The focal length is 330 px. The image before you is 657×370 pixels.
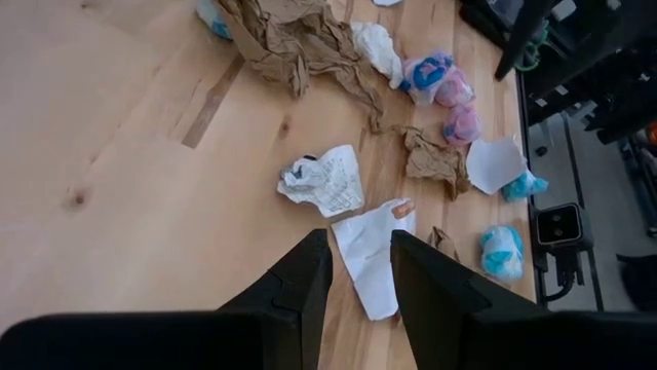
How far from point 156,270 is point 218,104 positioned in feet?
0.403

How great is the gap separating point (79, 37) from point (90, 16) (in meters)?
0.020

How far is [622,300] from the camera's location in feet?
7.191

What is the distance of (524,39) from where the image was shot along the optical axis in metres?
0.187

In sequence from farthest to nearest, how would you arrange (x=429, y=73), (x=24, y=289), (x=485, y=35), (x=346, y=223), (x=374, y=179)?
(x=485, y=35)
(x=429, y=73)
(x=374, y=179)
(x=346, y=223)
(x=24, y=289)

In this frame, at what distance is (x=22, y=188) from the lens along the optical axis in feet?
0.553

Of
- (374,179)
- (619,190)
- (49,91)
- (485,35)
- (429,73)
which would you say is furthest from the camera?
(619,190)

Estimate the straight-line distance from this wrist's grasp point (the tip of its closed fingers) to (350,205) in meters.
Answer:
0.135

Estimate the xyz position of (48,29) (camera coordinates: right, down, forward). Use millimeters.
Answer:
(-173, -98, 202)

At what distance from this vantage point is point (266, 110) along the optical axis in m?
0.263

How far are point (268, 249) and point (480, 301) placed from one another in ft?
0.582

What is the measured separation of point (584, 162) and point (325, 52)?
10.448 feet

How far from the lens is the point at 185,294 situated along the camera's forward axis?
189mm

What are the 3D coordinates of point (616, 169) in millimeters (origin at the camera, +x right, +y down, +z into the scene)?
(2614, -179, 3016)

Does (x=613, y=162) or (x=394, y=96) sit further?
(x=613, y=162)

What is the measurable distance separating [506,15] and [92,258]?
64.1 centimetres

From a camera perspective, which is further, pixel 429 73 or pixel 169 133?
pixel 429 73

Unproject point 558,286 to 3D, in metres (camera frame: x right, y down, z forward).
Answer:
(0.244, 0.105, 0.354)

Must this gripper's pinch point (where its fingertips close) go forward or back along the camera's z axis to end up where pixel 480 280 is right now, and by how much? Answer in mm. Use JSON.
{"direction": "back", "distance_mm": 39}

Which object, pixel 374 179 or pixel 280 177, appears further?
pixel 374 179

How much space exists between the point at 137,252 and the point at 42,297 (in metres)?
0.043

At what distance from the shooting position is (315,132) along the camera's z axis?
280mm

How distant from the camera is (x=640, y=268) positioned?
2.349 metres

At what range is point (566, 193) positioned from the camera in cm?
234.6

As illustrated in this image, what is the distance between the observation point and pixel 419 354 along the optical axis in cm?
8.1

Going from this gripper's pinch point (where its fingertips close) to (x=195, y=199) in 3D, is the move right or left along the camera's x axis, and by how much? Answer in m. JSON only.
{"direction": "left", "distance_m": 0.096}

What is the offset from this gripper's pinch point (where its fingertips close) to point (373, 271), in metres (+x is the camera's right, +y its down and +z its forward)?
(0.021, 0.043, 0.138)
